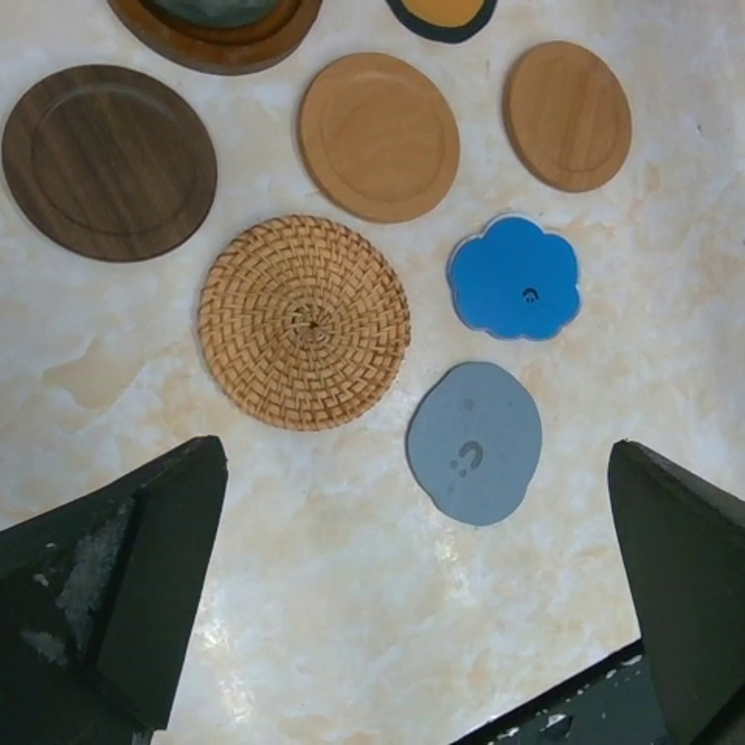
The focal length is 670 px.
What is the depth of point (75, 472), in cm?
29.8
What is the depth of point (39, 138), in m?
0.292
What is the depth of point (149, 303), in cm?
31.3
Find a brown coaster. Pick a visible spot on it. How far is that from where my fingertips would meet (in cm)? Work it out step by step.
Where the fingertips would meet: at (411, 460), depth ≈ 14.9 cm
Brown coaster: at (110, 162), depth ≈ 30.3 cm
Forward = object depth − fingertip depth = 30.3 − 14.9 = 15.4 cm
Right of the fingertips ≈ -13.6 cm
Down from the fingertips ≈ -11.5 cm
Total distance = √(forward² + right² + down²) = √(15.4² + (-13.6)² + (-11.5)²) = 23.5 cm
